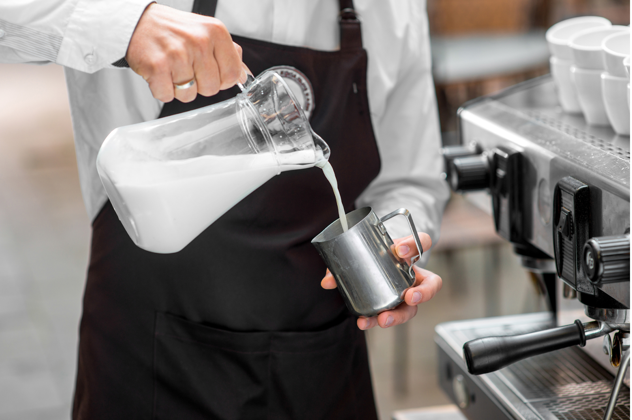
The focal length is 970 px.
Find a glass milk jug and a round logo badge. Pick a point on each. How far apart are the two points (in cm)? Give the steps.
Glass milk jug: pixel (205, 162), depth ≈ 90.8 cm
Round logo badge: pixel (298, 87), depth ≈ 108.4 cm
Offset in the image plane ≈ 12.5 cm
Depth offset = 108.4 − 90.8 = 17.6 cm
Total distance = √(offset in the image plane² + depth offset²) = √(12.5² + 17.6²) = 21.6 cm
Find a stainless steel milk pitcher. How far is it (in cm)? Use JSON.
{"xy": [367, 261], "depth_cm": 97.1}
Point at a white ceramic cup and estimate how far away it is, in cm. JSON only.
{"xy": [568, 31], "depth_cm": 118.3}
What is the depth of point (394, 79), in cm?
120.7
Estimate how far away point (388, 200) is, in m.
1.24
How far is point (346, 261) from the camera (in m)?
0.97
